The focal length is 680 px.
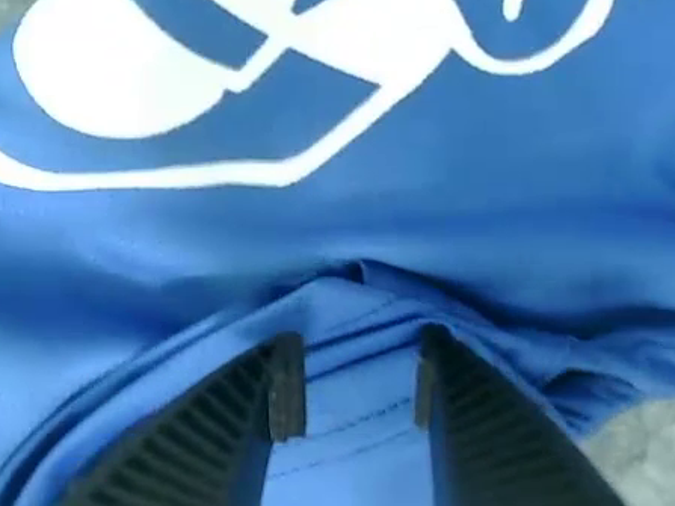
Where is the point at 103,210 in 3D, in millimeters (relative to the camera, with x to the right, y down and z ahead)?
(-41, -7, 121)

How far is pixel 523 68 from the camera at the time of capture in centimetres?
11.8

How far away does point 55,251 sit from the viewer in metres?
0.121

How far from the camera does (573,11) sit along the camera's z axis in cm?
11.4

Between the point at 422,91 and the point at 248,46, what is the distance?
0.031 metres

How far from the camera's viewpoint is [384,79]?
0.118 meters

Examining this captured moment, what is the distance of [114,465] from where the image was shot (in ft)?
0.311

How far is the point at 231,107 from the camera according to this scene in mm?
119

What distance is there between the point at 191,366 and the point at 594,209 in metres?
0.081

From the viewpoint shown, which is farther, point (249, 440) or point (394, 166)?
point (394, 166)

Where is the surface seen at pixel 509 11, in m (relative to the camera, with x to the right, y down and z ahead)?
(0.029, -0.041, 0.114)

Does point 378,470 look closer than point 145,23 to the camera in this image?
No

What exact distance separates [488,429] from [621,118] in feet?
0.199

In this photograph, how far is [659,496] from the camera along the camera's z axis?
0.172 meters

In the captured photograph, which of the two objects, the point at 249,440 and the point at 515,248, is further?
the point at 515,248

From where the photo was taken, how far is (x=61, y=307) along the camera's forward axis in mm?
122

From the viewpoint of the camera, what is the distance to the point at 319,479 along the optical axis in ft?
0.460

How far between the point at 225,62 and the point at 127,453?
6.4 cm

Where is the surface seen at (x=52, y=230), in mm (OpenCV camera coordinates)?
(-50, -4, 120)

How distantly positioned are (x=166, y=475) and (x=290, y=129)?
61mm

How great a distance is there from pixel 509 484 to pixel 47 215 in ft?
0.284
